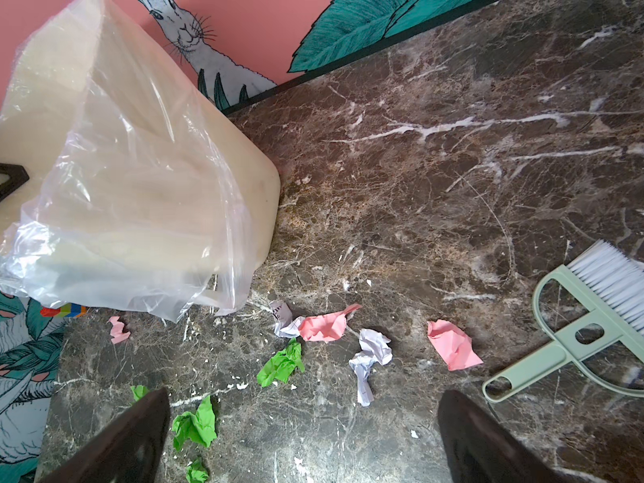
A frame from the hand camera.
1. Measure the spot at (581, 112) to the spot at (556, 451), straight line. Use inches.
12.0 inches
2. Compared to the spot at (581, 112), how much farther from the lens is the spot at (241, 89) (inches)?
9.1 inches
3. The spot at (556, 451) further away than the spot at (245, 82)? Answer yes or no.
no
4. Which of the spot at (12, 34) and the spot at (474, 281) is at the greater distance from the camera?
the spot at (12, 34)
